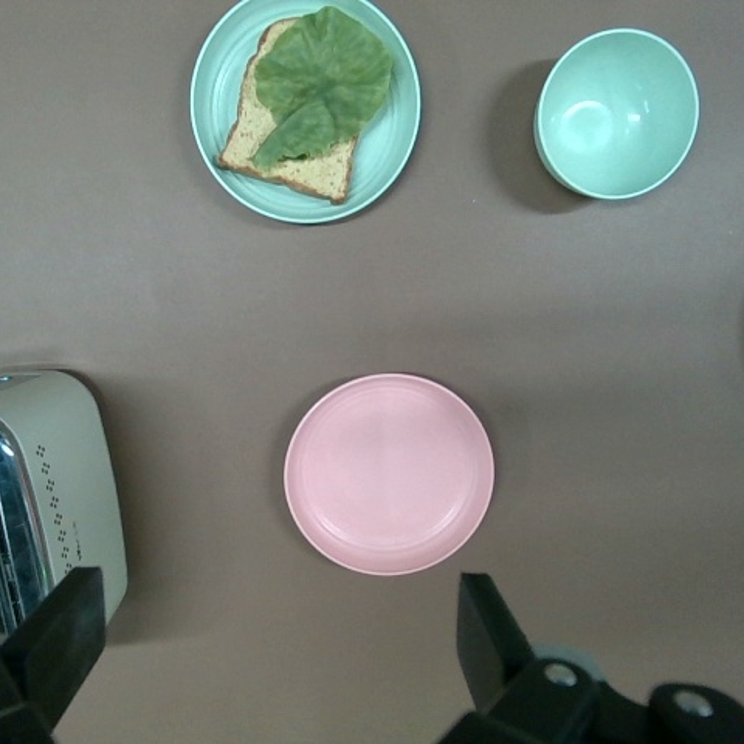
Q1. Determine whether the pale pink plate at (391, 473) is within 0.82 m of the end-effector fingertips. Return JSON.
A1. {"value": true}

